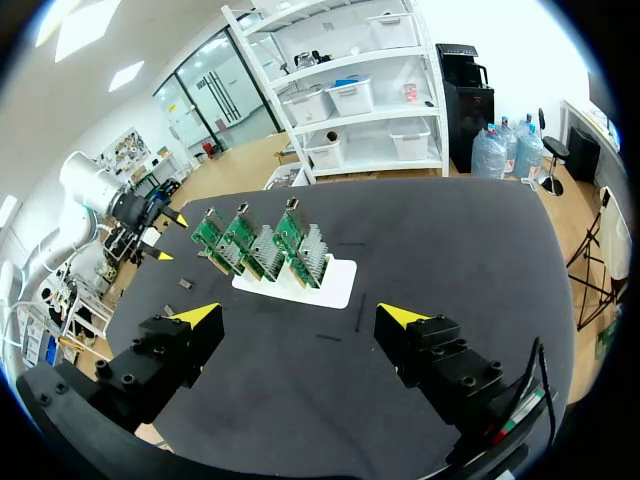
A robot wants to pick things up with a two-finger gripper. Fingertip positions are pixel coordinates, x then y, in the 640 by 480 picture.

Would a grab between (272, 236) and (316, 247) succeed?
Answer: Yes

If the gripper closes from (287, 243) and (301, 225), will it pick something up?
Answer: No

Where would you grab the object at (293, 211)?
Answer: [[274, 258], [313, 212]]

